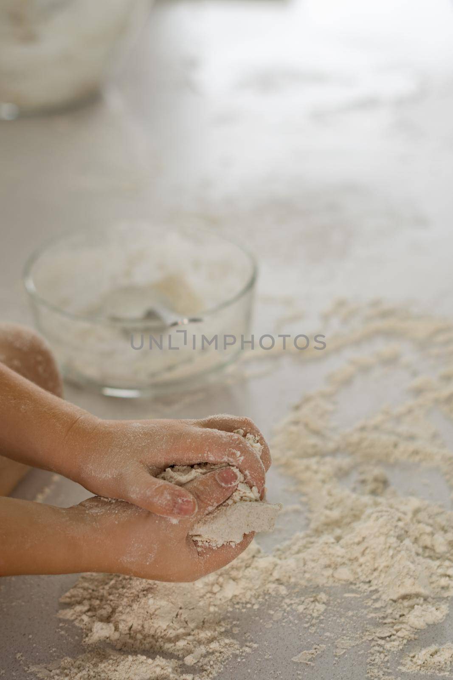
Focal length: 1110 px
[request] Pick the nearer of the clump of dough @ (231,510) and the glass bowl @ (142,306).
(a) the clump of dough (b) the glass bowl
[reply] a
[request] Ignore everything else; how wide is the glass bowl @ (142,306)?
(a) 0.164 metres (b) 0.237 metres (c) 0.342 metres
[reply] a
